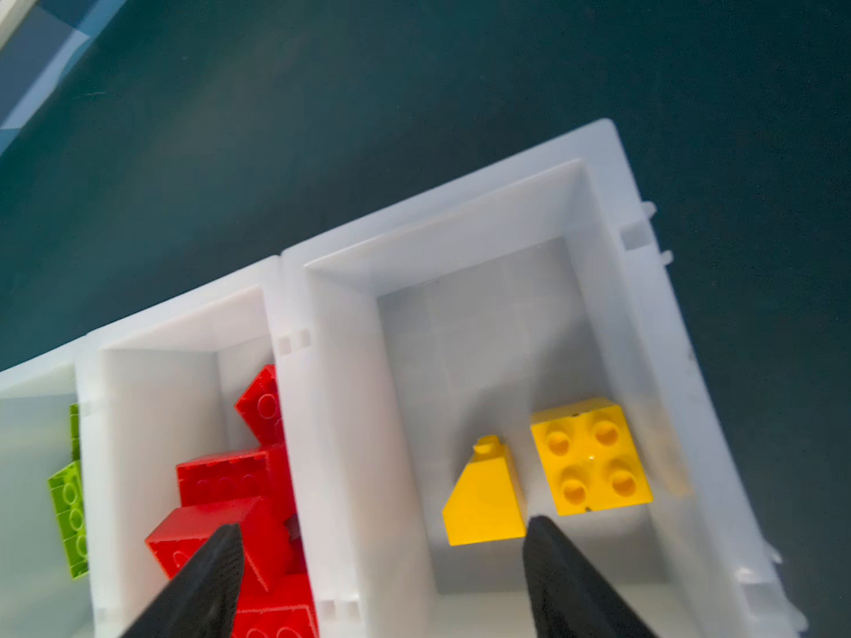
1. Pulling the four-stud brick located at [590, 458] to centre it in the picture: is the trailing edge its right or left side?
right
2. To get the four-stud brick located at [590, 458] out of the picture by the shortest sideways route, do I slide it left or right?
right
